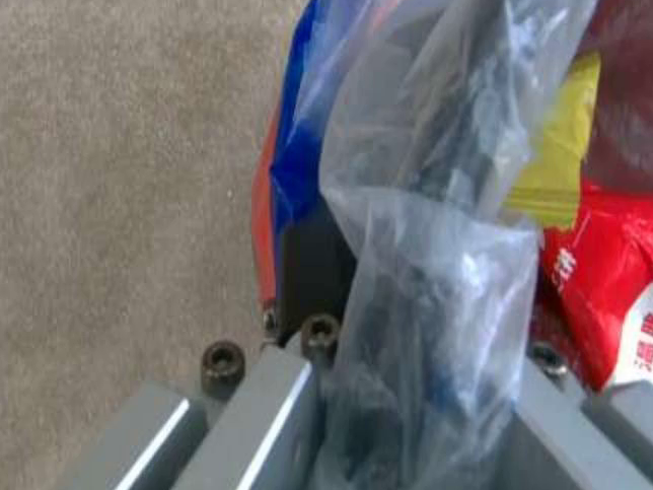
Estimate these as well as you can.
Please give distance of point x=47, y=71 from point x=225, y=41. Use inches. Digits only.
5.7
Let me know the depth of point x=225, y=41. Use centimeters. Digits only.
41.6
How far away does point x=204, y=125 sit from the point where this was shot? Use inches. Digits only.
16.0
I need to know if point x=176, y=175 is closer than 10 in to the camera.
no
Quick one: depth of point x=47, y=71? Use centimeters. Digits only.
37.7
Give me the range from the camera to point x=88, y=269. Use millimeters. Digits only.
377
